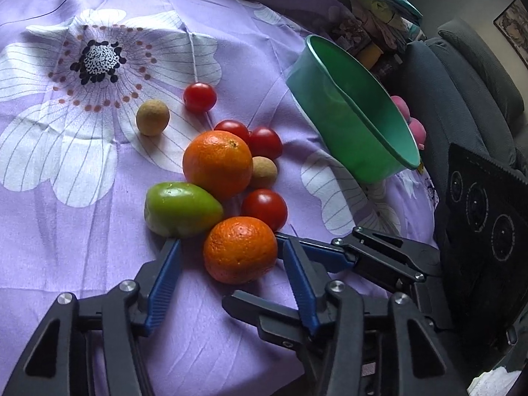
Measure the straight-line distance from the pink toy at pixel (416, 129) to the orange at pixel (240, 246). Answer in cm.
65.4 centimeters
Measure the straight-line distance from the green bowl at pixel (361, 126) to the small tan fruit at pixel (153, 116). Answer in cm.
16.4 centimeters
Tell me if the orange at pixel (240, 246) would slide into a 2 centimeters opening without touching the sides.
Nope
